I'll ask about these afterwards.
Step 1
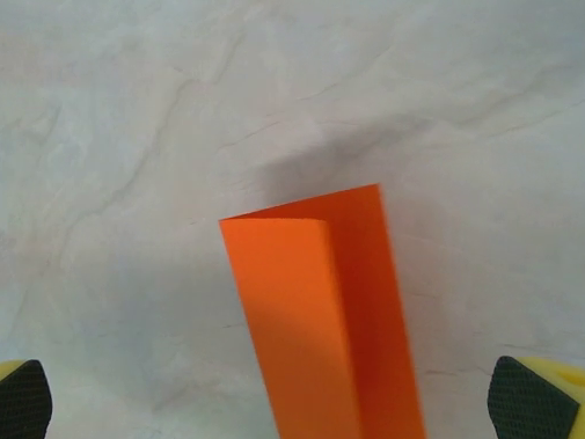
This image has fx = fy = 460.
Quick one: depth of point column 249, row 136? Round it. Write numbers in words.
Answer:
Thirty centimetres
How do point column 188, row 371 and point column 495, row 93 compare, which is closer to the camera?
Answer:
Point column 495, row 93
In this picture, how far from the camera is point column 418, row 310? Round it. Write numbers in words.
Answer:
Twenty-four centimetres
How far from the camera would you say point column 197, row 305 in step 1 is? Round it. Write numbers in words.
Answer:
Thirty-five centimetres
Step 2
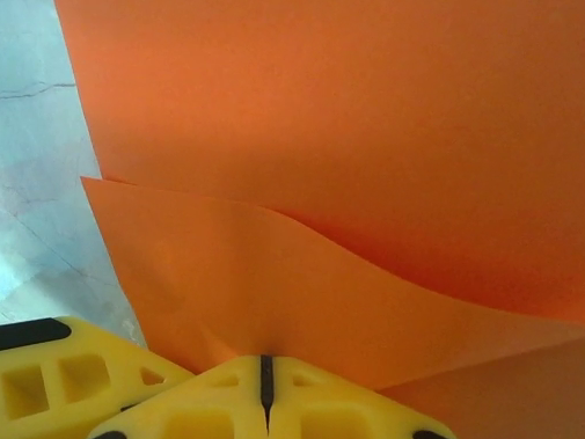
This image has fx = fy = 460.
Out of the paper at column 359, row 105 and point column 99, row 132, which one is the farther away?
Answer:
Point column 99, row 132
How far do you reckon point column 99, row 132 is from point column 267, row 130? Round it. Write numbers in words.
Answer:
Four centimetres
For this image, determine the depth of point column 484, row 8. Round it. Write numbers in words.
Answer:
Five centimetres
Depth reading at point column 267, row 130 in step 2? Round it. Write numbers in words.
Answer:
Seven centimetres
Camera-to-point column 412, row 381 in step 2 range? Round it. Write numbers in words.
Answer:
Seven centimetres
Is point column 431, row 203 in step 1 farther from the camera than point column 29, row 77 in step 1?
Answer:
No
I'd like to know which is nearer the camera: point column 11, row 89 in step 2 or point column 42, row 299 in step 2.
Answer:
Point column 11, row 89 in step 2
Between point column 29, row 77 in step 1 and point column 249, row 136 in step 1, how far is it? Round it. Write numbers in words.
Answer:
Thirty-four centimetres
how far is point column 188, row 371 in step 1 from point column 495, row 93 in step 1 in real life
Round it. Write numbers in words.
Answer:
Twenty-nine centimetres
